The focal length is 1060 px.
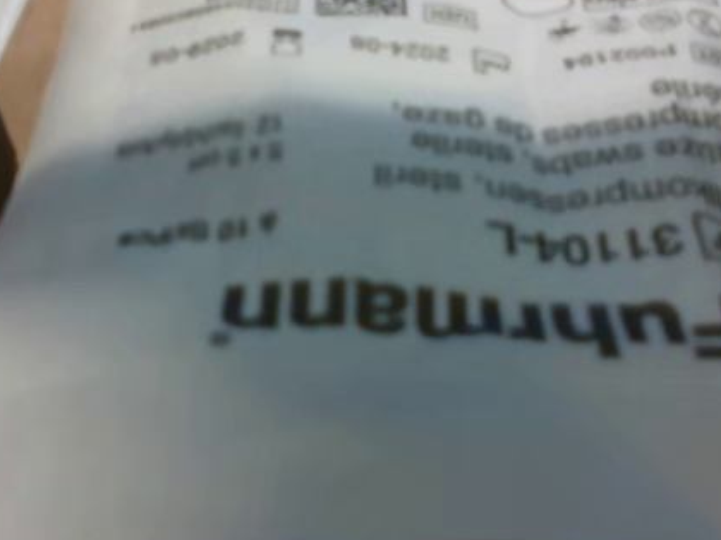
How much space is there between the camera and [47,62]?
131 mm

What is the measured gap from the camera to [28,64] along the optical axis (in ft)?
0.43

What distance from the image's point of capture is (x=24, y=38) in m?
0.13

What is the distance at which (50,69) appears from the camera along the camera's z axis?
5.11 inches

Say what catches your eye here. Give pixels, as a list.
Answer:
- printed white packet (385, 299)
